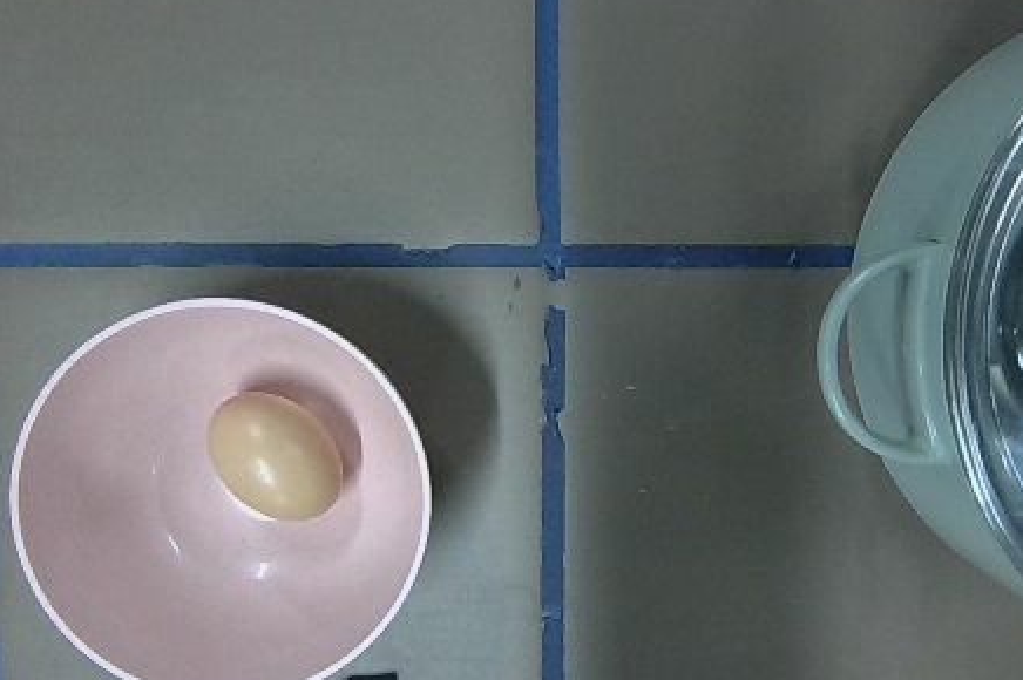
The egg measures 0.058 m across.
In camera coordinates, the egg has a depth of 0.423 m.
